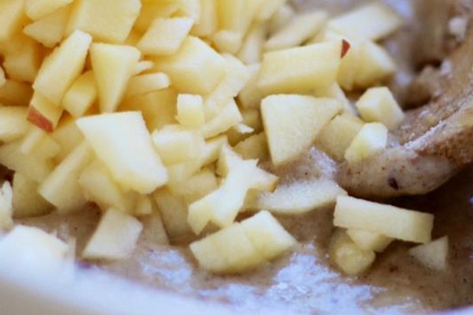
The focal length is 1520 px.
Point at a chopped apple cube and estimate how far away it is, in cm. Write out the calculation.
Pixel: (383, 219)
Edges: (335, 209), (431, 230)
Size in pixels = √((431 − 335)² + (230 − 209)²) = 98 px
Real size ≈ 1.6 cm
Distance from the camera = focal length × real size ÷ size in pixels = 1520 × 1.6 ÷ 98 = 24.8 cm
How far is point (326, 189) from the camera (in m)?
0.25
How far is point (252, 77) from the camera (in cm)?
26.5
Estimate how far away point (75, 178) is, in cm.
24.3
